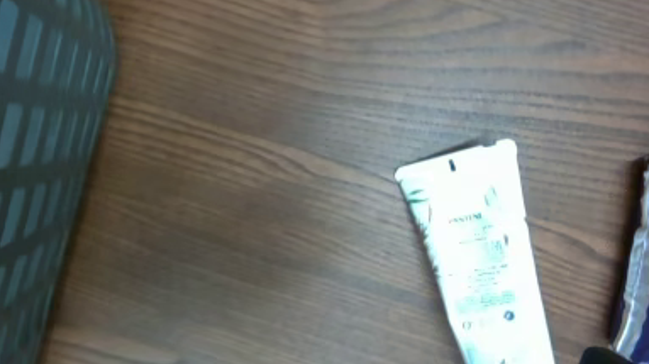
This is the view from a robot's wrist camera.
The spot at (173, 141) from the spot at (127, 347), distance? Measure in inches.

5.9

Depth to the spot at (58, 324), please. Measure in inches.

14.7

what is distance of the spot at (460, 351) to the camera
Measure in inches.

14.3

